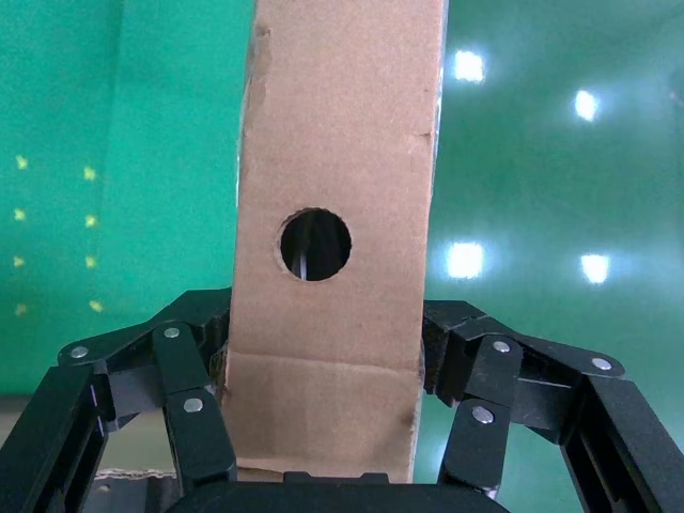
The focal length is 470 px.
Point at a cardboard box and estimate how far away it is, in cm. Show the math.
Location: (343, 79)
Opposite edges: (238, 228), (426, 241)
Size in the image = sqrt((426 - 238)^2 + (241 - 228)^2) = 188 px
True size ≈ 4.7 cm
Depth = focal length * true size / size in the image = 470 * 4.7 / 188 = 11.8 cm
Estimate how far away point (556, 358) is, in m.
0.106
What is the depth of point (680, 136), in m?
0.799
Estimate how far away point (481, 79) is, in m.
0.698
